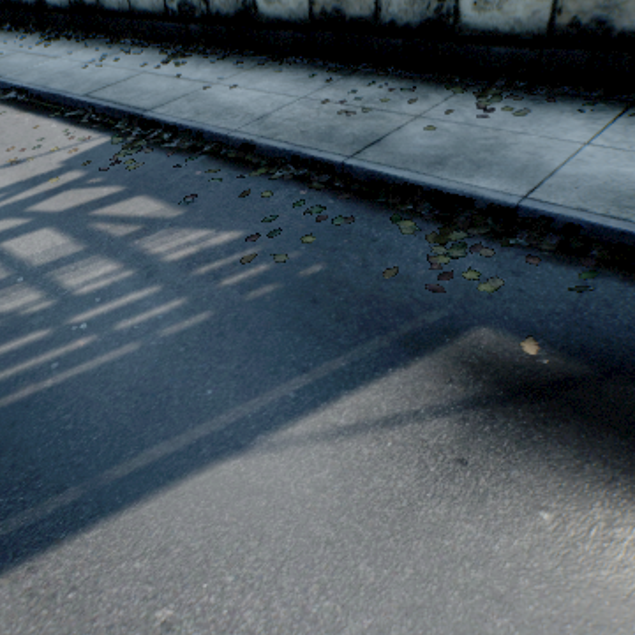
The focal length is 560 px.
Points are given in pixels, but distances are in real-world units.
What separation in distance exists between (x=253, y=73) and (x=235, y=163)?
3.11m

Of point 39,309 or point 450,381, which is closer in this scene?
point 450,381

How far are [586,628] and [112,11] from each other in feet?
45.1

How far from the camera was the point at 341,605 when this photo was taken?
8.75 ft

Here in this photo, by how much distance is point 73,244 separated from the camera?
5.66 m

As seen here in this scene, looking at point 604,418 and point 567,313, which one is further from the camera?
point 567,313

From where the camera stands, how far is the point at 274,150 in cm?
686

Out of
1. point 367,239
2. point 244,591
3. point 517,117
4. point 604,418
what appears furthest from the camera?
point 517,117

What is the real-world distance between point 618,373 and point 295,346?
6.92 ft

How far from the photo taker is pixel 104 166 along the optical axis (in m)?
7.26

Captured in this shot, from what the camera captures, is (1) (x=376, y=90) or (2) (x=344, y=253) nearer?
(2) (x=344, y=253)

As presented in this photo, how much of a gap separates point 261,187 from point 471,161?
86.9 inches

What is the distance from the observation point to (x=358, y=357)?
4.07 meters

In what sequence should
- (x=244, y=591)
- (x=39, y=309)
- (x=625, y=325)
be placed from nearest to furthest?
(x=244, y=591) → (x=625, y=325) → (x=39, y=309)

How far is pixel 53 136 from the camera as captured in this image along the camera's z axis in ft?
27.4

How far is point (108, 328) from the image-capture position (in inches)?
177

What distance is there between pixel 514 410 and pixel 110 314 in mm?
3198

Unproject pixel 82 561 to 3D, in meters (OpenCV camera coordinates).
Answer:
(-1.28, 1.33, 2.86)

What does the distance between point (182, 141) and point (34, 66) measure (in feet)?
19.8

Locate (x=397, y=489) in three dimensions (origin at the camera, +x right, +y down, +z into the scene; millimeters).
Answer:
(431, 969, 3182)

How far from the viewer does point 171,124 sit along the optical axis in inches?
310

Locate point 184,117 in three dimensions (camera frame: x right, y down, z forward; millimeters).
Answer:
(-1908, -2791, 7910)

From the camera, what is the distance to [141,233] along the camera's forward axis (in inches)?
226
